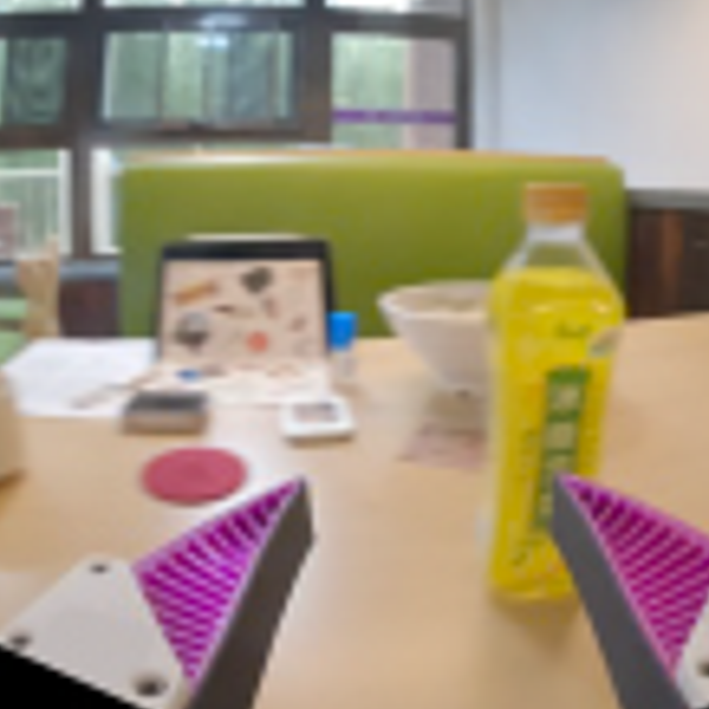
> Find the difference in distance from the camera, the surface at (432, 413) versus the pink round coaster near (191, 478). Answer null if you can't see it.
126 millimeters
